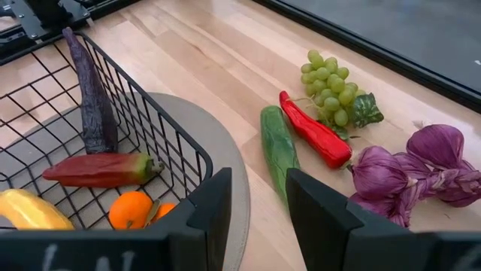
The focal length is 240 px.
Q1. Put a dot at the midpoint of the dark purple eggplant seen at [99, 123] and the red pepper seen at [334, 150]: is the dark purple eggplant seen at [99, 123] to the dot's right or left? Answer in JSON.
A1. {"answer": "left"}

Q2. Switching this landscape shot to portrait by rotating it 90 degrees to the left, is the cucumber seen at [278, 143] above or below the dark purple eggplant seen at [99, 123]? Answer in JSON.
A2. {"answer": "above"}

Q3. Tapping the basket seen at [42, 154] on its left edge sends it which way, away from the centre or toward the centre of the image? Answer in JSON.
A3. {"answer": "toward the centre"}

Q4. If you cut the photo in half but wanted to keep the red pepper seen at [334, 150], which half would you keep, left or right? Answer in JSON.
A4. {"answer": "right"}

